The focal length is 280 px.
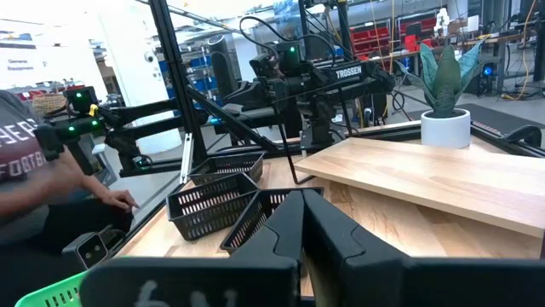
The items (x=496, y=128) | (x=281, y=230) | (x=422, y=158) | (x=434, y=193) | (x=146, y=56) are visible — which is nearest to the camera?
(x=281, y=230)

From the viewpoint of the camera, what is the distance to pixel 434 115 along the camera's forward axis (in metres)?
0.659

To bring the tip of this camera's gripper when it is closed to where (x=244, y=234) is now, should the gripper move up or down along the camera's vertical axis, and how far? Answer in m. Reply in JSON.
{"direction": "down", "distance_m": 0.096}

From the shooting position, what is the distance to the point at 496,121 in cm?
71.9

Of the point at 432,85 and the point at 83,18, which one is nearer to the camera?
the point at 432,85

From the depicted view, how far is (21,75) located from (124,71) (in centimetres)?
110.0

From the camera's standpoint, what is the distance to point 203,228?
48.1cm

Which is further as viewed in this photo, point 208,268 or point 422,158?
point 422,158

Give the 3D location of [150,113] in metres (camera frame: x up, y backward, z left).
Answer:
(0.113, -0.761, 0.339)

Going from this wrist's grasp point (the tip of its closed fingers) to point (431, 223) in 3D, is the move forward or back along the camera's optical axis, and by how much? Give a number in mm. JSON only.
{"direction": "forward", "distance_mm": 294}

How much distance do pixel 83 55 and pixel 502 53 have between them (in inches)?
192.63

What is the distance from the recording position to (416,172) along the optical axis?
0.458 metres

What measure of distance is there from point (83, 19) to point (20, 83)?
0.938 meters

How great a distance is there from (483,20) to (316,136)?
3718mm

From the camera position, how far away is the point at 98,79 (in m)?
3.193

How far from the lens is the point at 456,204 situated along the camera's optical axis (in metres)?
0.356

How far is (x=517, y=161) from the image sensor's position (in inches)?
16.72

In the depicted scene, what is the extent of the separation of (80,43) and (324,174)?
3.613m

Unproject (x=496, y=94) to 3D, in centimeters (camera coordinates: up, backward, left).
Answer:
(75.8, -342.6, -280.8)

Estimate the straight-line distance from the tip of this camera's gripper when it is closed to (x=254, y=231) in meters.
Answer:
0.345

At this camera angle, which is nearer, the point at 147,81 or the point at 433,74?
the point at 433,74

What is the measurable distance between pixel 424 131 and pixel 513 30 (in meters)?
3.743

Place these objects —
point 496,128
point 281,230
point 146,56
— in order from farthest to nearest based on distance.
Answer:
point 146,56, point 496,128, point 281,230

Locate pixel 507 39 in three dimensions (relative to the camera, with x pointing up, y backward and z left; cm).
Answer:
(135.1, -321.4, -276.2)

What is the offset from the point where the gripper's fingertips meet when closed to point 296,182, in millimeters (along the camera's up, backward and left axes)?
(-43, -495, -42)

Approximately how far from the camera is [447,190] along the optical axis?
0.386 m

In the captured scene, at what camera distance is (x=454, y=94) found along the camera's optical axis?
0.624 m
